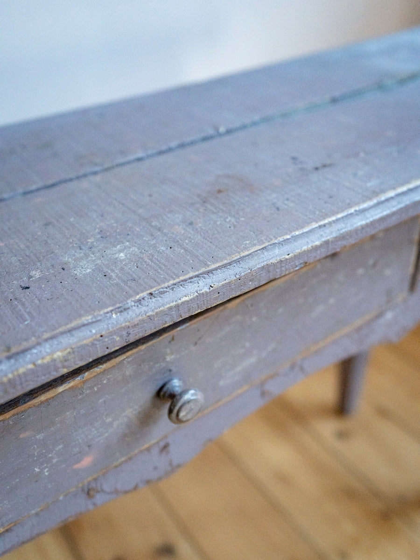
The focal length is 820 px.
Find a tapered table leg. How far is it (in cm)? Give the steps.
Location: (352, 381)
Opposite edges: (344, 414), (358, 353)
Size in the image = √((358 - 344)² + (414 - 353)²) = 63 px
Actual size ≈ 10.0 cm
Distance from the camera = focal length × actual size / size in the image = 820 × 10.0 / 63 = 130.2 cm
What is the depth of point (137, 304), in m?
0.705
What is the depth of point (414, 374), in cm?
149.8
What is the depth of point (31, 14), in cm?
145.4
